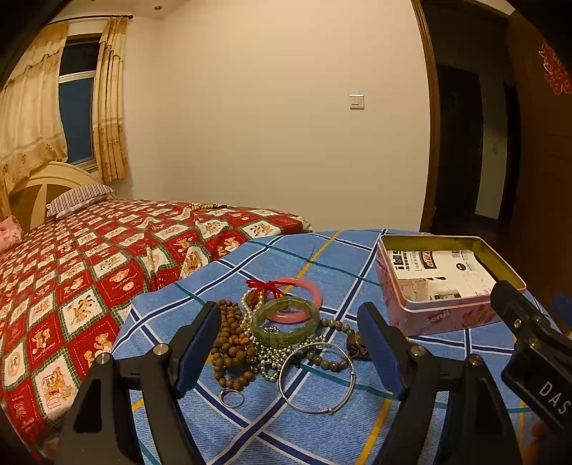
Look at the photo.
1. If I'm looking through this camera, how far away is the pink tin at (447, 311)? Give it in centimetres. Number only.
17.4
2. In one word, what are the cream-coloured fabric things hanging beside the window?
Curtains
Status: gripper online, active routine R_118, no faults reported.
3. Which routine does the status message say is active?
R_118
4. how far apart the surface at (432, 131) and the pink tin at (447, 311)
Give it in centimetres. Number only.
122.7
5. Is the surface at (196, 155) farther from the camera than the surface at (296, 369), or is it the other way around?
surface at (196, 155)
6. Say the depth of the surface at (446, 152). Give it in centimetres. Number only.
202.0
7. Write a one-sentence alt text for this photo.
A black gripper reaches toward bangles and beads on a blue striped cloth in a bedroom.
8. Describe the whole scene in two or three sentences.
A bedroom is seen from behind a black gripper, with a blue striped cloth in front holding a pile of bangles and beads and an open tin. A bed with a red patterned cover is on the left, near a window with cream curtains. A plain pale wall with a light switch and a dark doorway are at the back.
